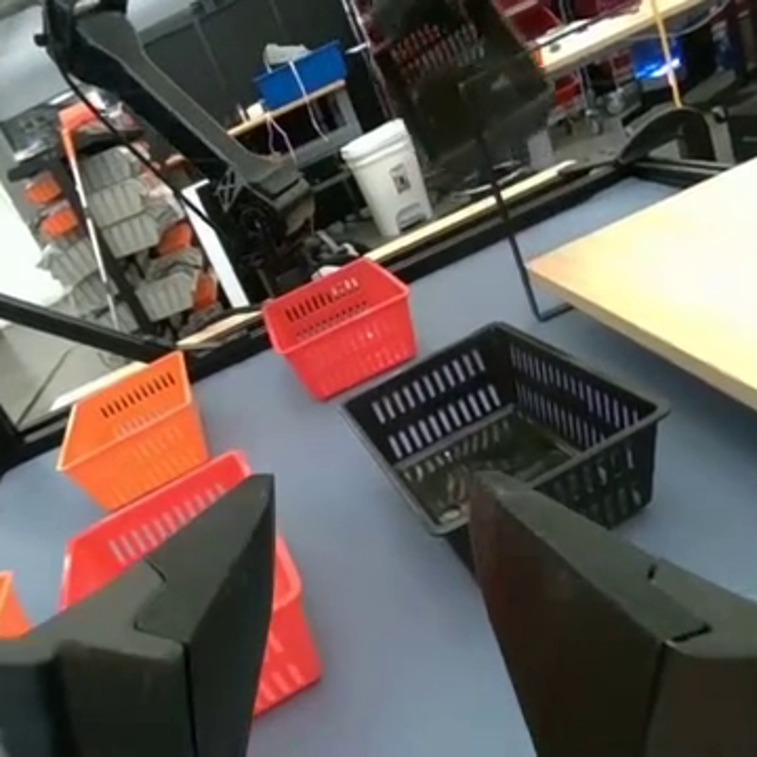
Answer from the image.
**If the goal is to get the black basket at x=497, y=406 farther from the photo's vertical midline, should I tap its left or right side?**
left

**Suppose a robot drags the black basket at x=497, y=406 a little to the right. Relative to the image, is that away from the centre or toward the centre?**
away from the centre

